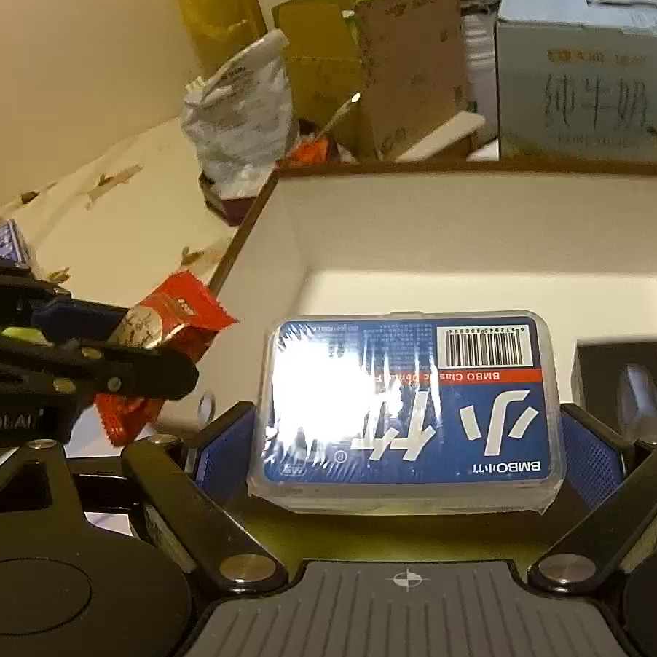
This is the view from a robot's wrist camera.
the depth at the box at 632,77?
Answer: 40.8 centimetres.
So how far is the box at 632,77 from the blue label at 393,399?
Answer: 39.3 centimetres.
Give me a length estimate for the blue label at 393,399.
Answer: 6.7 centimetres.
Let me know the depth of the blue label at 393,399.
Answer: 12.9 centimetres.
